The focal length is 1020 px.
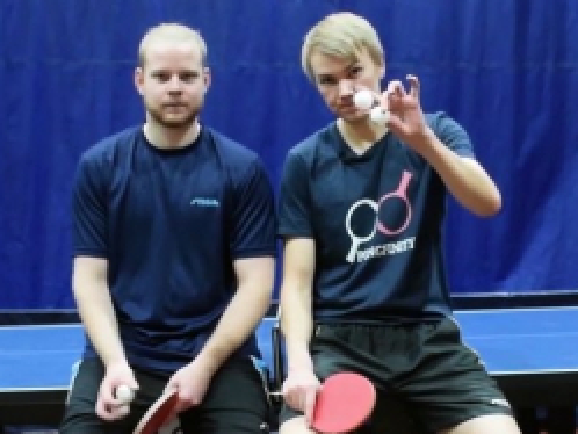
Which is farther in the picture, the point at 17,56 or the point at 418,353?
the point at 17,56

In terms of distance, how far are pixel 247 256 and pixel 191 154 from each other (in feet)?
1.04

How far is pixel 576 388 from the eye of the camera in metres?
2.69

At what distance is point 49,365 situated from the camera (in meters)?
3.07

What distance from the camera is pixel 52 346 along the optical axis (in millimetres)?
3477

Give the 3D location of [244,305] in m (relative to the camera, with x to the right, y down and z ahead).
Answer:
(-0.11, 0.23, 2.61)

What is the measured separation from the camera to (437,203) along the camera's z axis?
2700 millimetres

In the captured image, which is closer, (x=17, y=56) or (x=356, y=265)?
(x=356, y=265)

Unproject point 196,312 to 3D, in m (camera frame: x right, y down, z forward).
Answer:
(-0.25, 0.25, 2.68)

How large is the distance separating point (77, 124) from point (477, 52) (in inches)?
83.1

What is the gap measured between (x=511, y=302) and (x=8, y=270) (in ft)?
8.55

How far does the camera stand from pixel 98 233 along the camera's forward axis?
2.70 m

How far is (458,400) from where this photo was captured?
2.51m

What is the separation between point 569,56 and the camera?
5386mm

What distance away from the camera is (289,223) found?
268cm

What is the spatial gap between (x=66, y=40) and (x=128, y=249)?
2.85 metres

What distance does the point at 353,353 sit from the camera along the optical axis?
2.62 meters

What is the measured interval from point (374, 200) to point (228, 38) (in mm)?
2854

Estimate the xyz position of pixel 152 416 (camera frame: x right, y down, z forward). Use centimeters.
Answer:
(-32, 46, 234)

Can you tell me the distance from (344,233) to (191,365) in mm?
532

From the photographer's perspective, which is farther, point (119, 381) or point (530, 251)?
point (530, 251)
